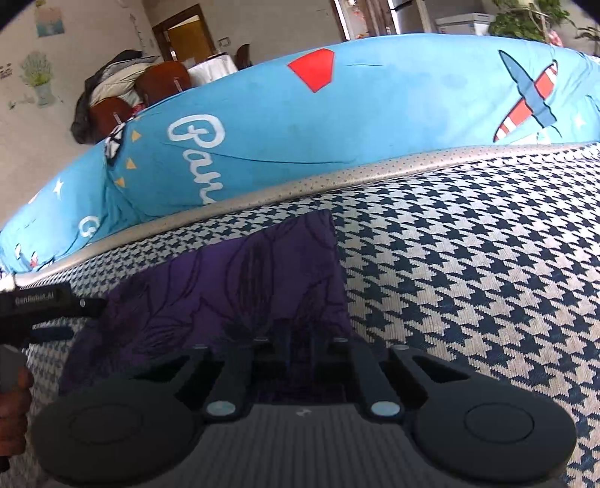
Camera distance of the blue printed blanket at pixel (x=337, y=124), in cm? Tell me briefly. Maybe 30.9 cm.
How far back from the lens is the purple cloth at pixel (x=239, y=285), in cm? Tell me briefly. Around 17.7 cm.
What's the difference between how far the point at (x=142, y=156) is and how far the point at (x=476, y=317) is from the camera, in cm? Tell me briefly. 19.9 cm, approximately.
If you stretched a string from the purple cloth at pixel (x=239, y=285) straight to the blue printed blanket at pixel (x=337, y=124), how long would it be, in cm? Tell me briefly. About 23.9 cm, straight-line.
closer one? the point at (x=77, y=267) / the houndstooth seat cushion at pixel (x=468, y=270)
Answer in a sentence. The houndstooth seat cushion at pixel (x=468, y=270) is nearer.
Depth estimate for the point at (x=408, y=109), please. (in cm) Tell me briefly. 28.8 cm, roughly.
